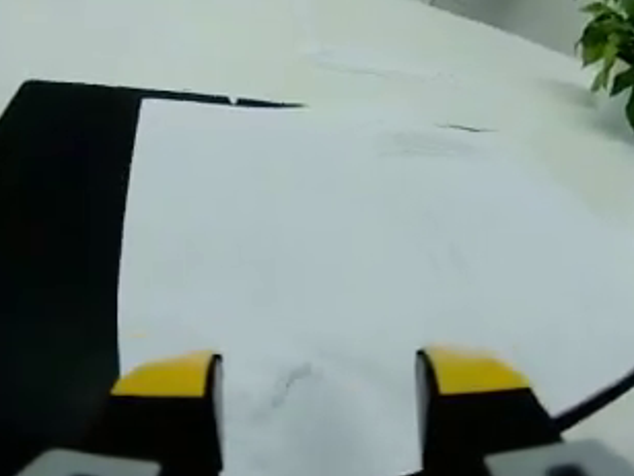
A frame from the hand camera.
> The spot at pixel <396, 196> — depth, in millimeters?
approx. 298 millimeters
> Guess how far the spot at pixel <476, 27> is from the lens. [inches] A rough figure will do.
approx. 41 inches
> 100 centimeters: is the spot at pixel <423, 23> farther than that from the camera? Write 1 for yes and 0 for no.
0
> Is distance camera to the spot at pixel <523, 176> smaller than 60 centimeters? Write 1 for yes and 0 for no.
1
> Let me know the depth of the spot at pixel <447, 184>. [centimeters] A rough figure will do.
approx. 33 centimeters
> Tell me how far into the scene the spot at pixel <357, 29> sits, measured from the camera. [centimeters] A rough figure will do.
approx. 63 centimeters
